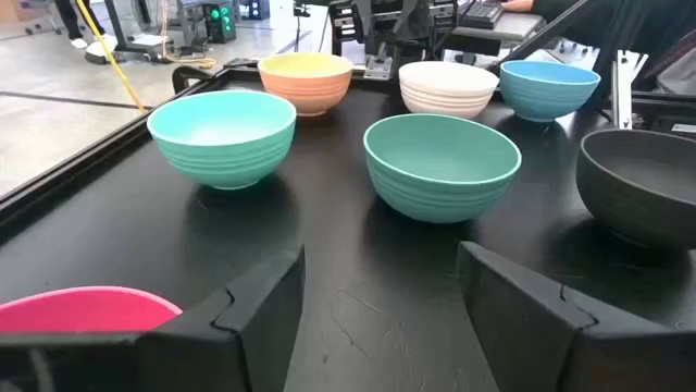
**Which horizontal direction does the dark green bowl located at (440, 163) take toward the magenta located at (88, 308) in this image, right or left?**
Left.

**Is the magenta located at (88, 308) farther from the camera than the dark green bowl located at (440, 163)? Answer farther if so, closer if not.**
Closer.

**For the dark green bowl located at (440, 163) to reach the magenta located at (88, 308), which vertical direction in the image does it need to move?**
Down.

